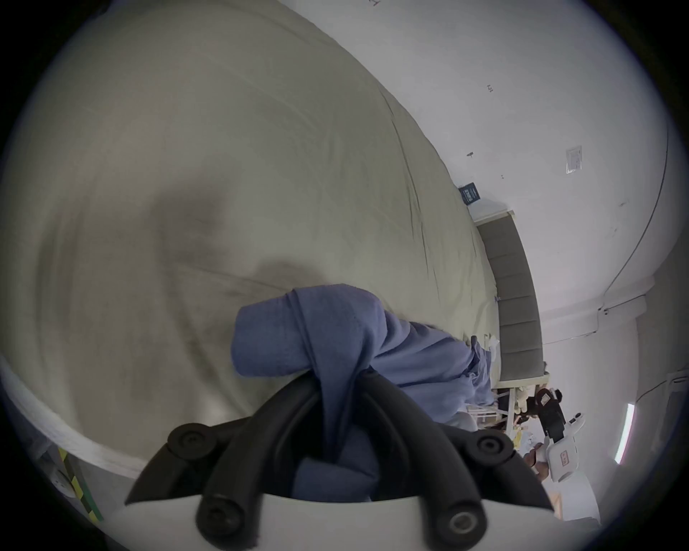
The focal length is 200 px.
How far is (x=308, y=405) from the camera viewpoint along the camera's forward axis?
7.1cm

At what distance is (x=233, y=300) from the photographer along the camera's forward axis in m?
0.103

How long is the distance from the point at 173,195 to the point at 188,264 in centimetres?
4.3

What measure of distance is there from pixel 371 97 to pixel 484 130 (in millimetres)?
867

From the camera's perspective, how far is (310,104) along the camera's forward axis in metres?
0.185

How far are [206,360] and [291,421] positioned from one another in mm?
60

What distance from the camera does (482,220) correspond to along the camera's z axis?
1307 millimetres

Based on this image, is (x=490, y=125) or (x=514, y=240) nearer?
(x=490, y=125)

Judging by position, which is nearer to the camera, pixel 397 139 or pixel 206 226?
pixel 206 226

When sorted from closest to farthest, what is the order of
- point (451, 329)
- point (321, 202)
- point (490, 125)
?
point (321, 202) < point (451, 329) < point (490, 125)

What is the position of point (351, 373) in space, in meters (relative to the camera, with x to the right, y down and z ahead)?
(0.003, 0.044, 0.087)

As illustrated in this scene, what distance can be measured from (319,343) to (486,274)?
122.0 cm

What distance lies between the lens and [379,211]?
0.234m

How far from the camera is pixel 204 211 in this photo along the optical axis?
0.318ft

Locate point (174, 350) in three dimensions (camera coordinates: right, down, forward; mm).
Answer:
(-86, 37, 74)

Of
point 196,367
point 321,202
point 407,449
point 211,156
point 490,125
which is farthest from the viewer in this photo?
point 490,125

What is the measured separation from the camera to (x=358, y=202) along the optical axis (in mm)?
206

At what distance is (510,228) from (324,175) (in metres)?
1.526

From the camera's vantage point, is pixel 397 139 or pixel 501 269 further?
pixel 501 269

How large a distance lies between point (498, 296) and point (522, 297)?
0.520 ft

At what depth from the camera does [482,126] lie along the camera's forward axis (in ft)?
2.376

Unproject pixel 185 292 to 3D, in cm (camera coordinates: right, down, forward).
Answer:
(-8.3, 0.8, 8.4)

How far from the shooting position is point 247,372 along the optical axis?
0.087m
